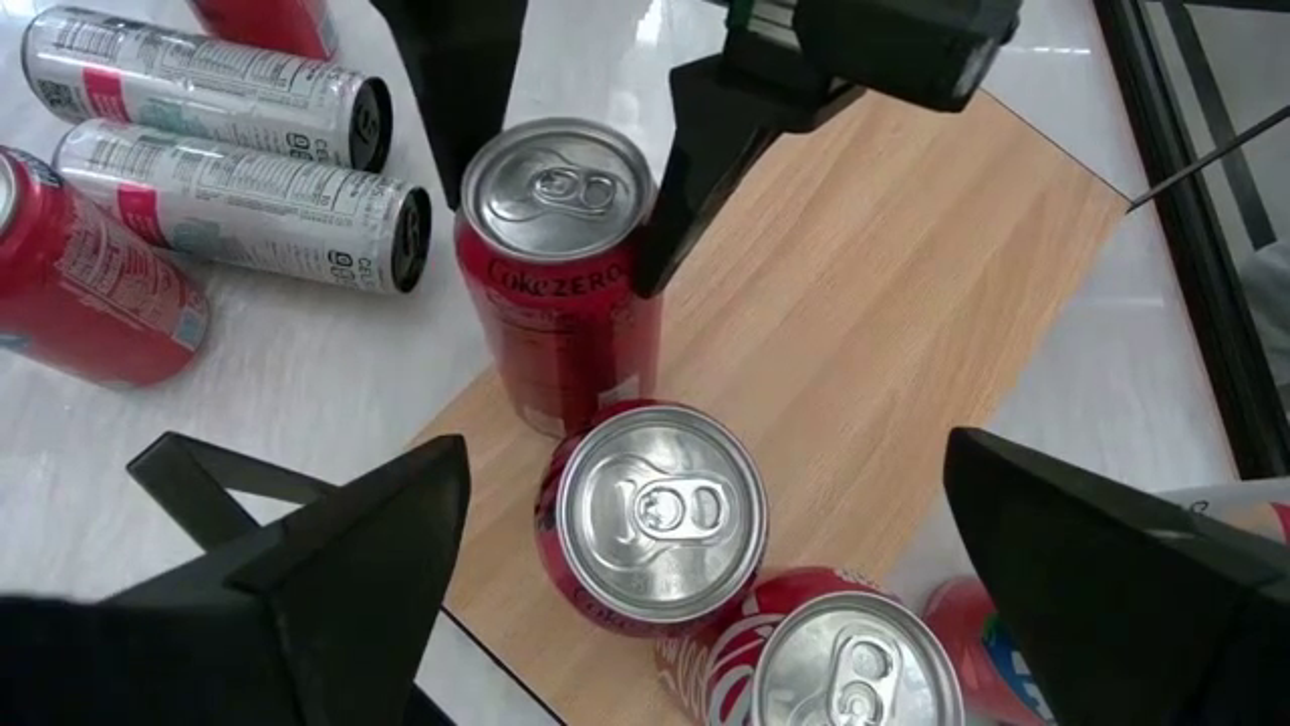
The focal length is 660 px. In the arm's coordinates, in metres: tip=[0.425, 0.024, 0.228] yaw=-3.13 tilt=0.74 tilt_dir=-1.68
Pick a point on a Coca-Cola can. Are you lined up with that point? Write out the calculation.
Coca-Cola can: pixel (652, 495)
Spot straight below the gripper: (661, 525)
Error right in the image ≈ -0.003 m
Error up in the image ≈ 0.007 m
Image right, in the arm's axes = (cos(yaw), sin(yaw)) = (cos(-3.13), sin(-3.13)) = (-1.000, -0.012)
Image up, in the arm's axes = (-sin(yaw), cos(yaw)) = (0.012, -1.000)
Move = error right * image right + error up * image up = -0.003 * (-1.000, -0.012) + 0.007 * (0.012, -1.000) = (0.003, -0.007) m
Target = tip + move = (0.425, 0.024) + (0.003, -0.007) = (0.428, 0.017) m
Length of the move = sqrt(0.003^2 + (-0.007)^2) = 0.008 m
Lined up (within 0.02 m)? 0.008 < 0.02, so yes
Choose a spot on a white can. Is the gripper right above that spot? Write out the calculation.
White can: pixel (271, 212)
Spot straight below the gripper: (661, 525)
Error right in the image ≈ -0.165 m
Error up in the image ≈ 0.149 m
Image right, in the arm's axes = (cos(yaw), sin(yaw)) = (cos(-3.13), sin(-3.13)) = (-1.000, -0.012)
Image up, in the arm's axes = (-sin(yaw), cos(yaw)) = (0.012, -1.000)
Move = error right * image right + error up * image up = -0.165 * (-1.000, -0.012) + 0.149 * (0.012, -1.000) = (0.167, -0.147) m
Target = tip + move = (0.425, 0.024) + (0.167, -0.147) = (0.592, -0.123) m
Length of the move = sqrt(0.167^2 + (-0.147)^2) = 0.222 m
Lined up (within 0.02 m)? 0.222 >= 0.02, so no
